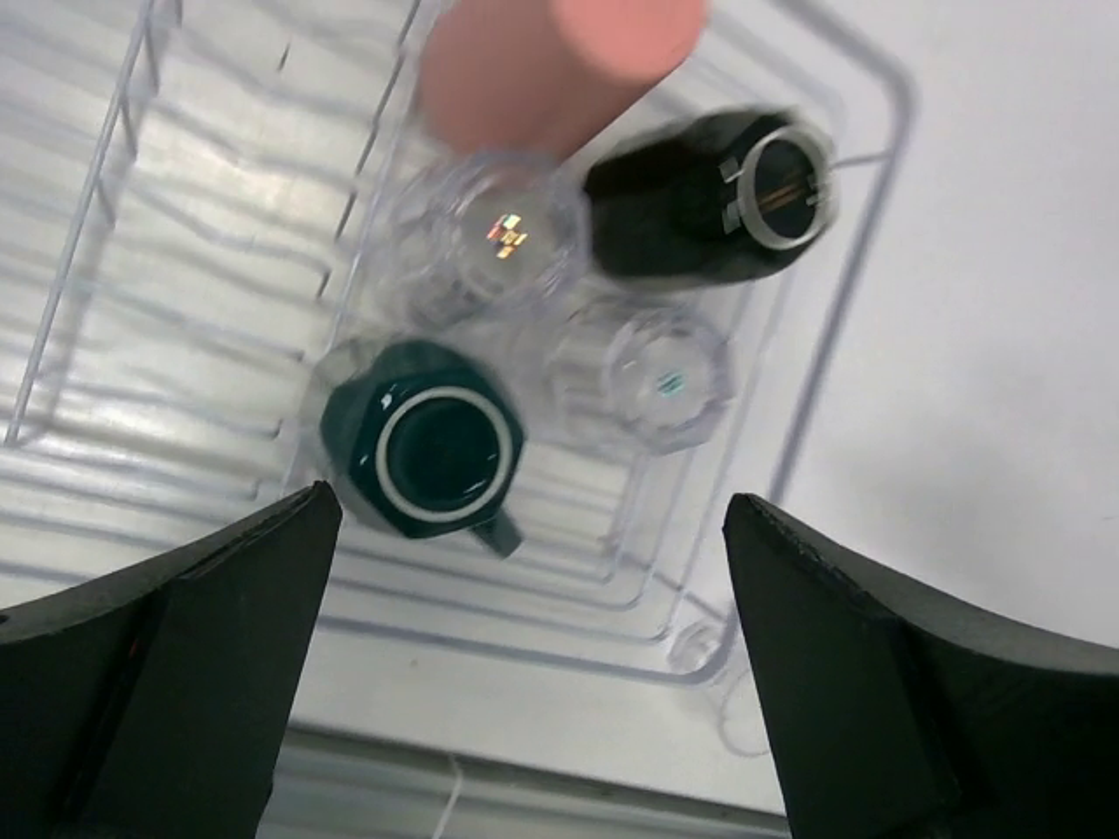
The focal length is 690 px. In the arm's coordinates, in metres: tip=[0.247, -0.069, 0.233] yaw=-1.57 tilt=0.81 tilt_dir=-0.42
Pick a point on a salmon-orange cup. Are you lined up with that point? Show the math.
Salmon-orange cup: at (542, 62)
Where the gripper would land if lowered straight down: (434, 436)
Offset right in the picture ~ 0.039 m
Offset up in the picture ~ 0.126 m
Picture right, in the arm's axes = (cos(yaw), sin(yaw)) = (cos(-1.57), sin(-1.57)) = (0.001, -1.000)
Picture up, in the arm's axes = (-sin(yaw), cos(yaw)) = (1.000, 0.001)
Move = offset right * picture right + offset up * picture up = 0.039 * (0.001, -1.000) + 0.126 * (1.000, 0.001) = (0.126, -0.039) m
Goal = tip + move = (0.247, -0.069) + (0.126, -0.039) = (0.373, -0.108) m
Length of the move = sqrt(0.126**2 + (-0.039)**2) = 0.132 m
Lined up (within 0.02 m)? 0.132 >= 0.02, so no
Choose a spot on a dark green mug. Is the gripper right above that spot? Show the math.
Dark green mug: at (429, 455)
Where the gripper would land if lowered straight down: (434, 436)
Offset right in the picture ~ -0.002 m
Offset up in the picture ~ -0.006 m
Picture right, in the arm's axes = (cos(yaw), sin(yaw)) = (cos(-1.57), sin(-1.57)) = (0.001, -1.000)
Picture up, in the arm's axes = (-sin(yaw), cos(yaw)) = (1.000, 0.001)
Move = offset right * picture right + offset up * picture up = -0.002 * (0.001, -1.000) + (-0.006) * (1.000, 0.001) = (-0.006, 0.002) m
Goal = tip + move = (0.247, -0.069) + (-0.006, 0.002) = (0.241, -0.067) m
Length of the move = sqrt((-0.006)**2 + 0.002**2) = 0.006 m
Lined up (within 0.02 m)? 0.006 < 0.02, so yes
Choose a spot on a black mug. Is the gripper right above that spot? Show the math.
Black mug: at (700, 193)
Where the gripper would land if lowered straight down: (434, 436)
Offset right in the picture ~ 0.116 m
Offset up in the picture ~ 0.091 m
Picture right, in the arm's axes = (cos(yaw), sin(yaw)) = (cos(-1.57), sin(-1.57)) = (0.001, -1.000)
Picture up, in the arm's axes = (-sin(yaw), cos(yaw)) = (1.000, 0.001)
Move = offset right * picture right + offset up * picture up = 0.116 * (0.001, -1.000) + 0.091 * (1.000, 0.001) = (0.091, -0.116) m
Goal = tip + move = (0.247, -0.069) + (0.091, -0.116) = (0.338, -0.185) m
Length of the move = sqrt(0.091**2 + (-0.116)**2) = 0.147 m
Lined up (within 0.02 m)? 0.147 >= 0.02, so no
